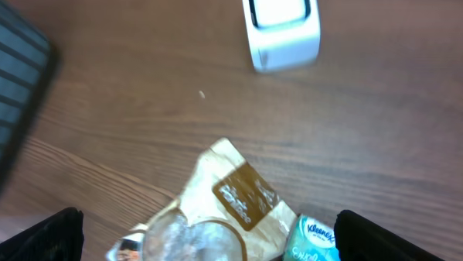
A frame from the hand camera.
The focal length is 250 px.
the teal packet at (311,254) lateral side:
Right
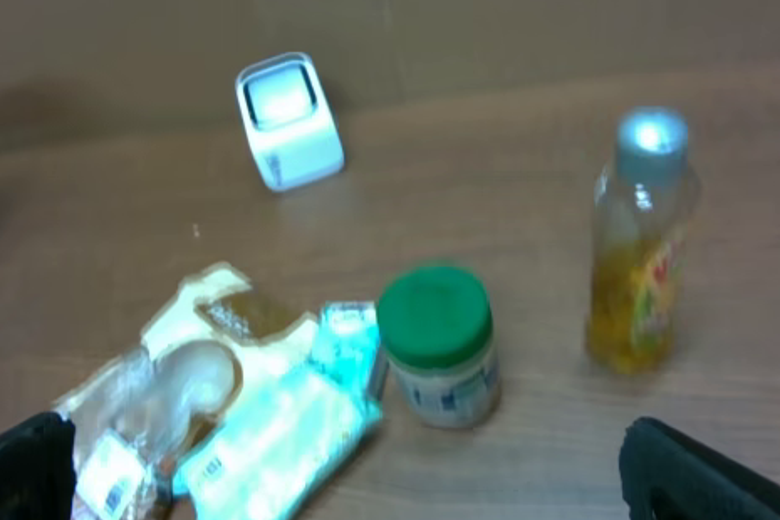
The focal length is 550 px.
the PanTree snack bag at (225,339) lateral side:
Left
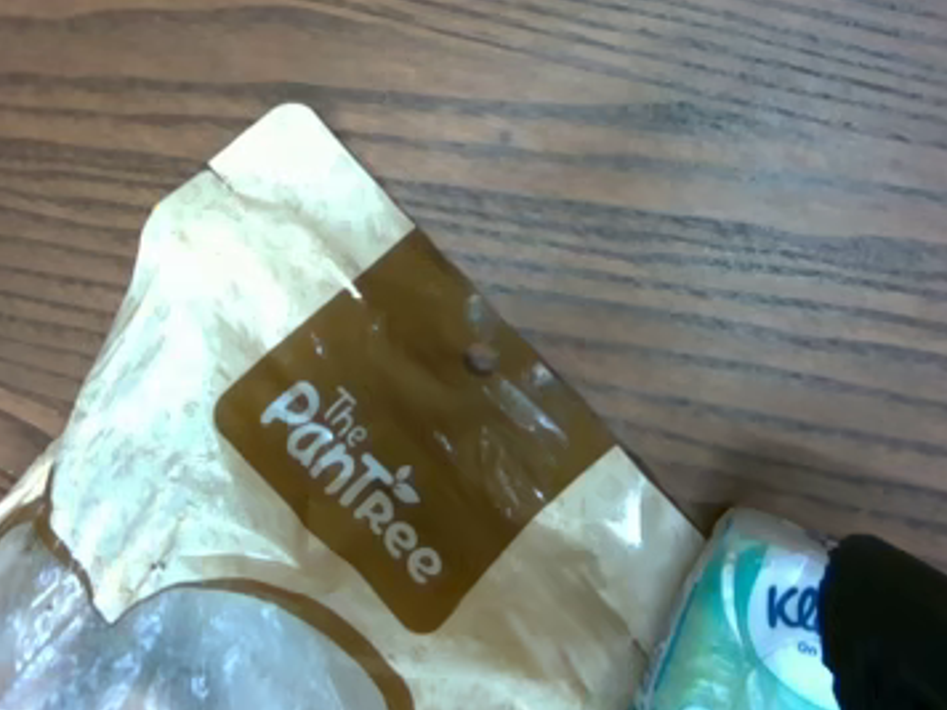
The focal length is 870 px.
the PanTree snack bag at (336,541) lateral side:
Left
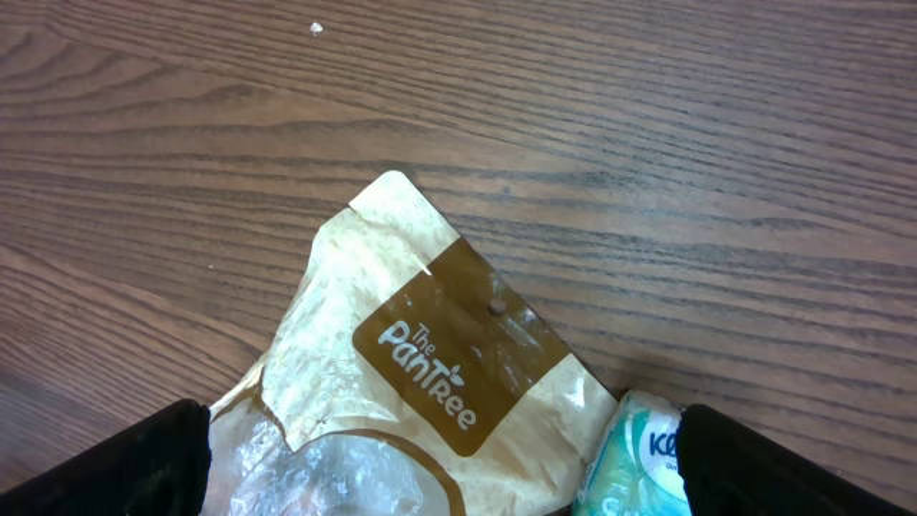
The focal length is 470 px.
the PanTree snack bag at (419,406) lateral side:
Left
